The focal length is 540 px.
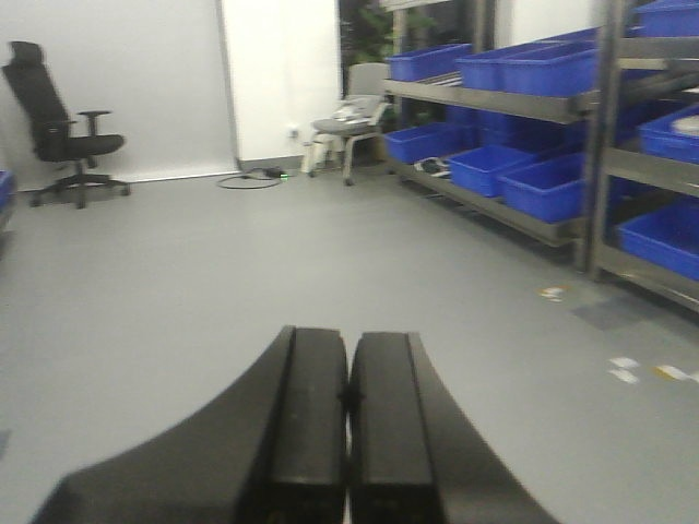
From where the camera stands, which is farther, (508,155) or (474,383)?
(508,155)

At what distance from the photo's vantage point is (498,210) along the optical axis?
2.604m

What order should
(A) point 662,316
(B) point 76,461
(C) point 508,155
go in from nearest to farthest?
1. (B) point 76,461
2. (A) point 662,316
3. (C) point 508,155

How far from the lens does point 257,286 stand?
7.783 feet

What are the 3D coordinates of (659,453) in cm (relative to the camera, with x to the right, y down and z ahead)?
(80.3, 53.8, 135.0)

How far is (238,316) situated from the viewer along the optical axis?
2.133 m

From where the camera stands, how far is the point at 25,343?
2024 millimetres

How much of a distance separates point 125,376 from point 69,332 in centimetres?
44.6

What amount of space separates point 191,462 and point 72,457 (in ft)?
5.415

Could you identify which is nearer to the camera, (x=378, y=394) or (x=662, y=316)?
(x=378, y=394)

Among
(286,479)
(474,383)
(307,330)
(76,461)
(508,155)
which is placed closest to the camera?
(286,479)

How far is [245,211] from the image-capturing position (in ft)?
11.069

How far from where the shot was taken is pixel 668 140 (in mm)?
1861

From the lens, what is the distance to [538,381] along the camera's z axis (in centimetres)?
165.0

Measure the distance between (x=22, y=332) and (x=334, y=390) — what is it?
92.90 inches

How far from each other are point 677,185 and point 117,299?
2.211 m

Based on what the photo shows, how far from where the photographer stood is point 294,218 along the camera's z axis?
125.90 inches

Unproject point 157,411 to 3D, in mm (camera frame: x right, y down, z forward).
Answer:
(-533, 516, 1613)

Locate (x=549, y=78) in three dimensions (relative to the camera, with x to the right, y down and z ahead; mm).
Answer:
(868, -653, 2211)

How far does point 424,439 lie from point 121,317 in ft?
7.529

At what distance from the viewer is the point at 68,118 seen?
368.0cm

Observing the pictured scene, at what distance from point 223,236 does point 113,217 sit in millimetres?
875
